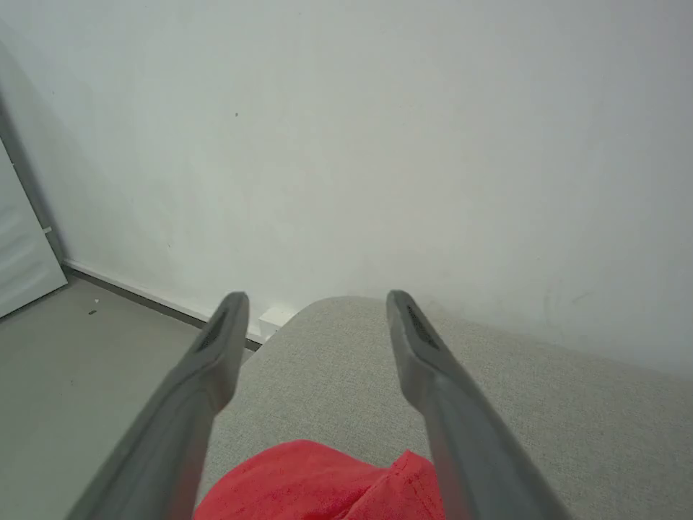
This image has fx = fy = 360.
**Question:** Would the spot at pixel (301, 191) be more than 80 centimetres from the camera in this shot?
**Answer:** No

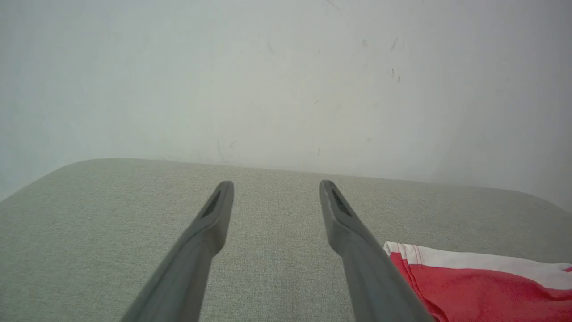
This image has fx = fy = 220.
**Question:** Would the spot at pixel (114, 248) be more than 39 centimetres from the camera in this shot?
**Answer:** No

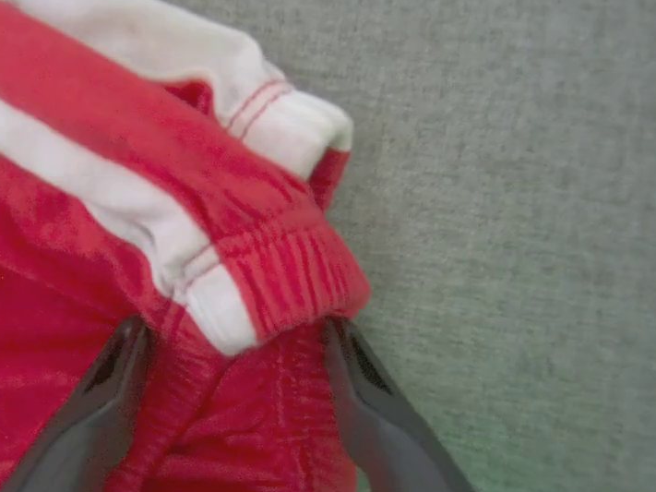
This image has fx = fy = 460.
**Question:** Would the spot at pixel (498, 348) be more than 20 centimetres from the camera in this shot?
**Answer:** No

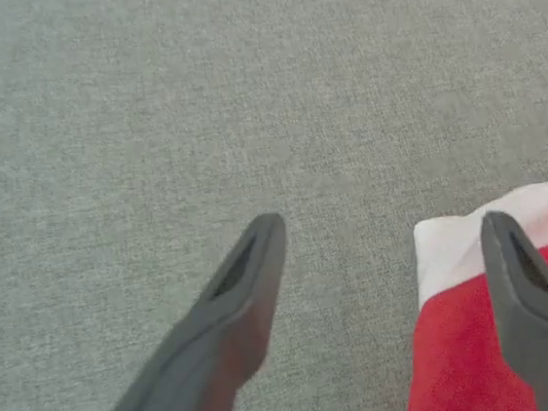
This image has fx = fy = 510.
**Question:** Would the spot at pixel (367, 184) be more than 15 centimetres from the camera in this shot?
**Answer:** Yes

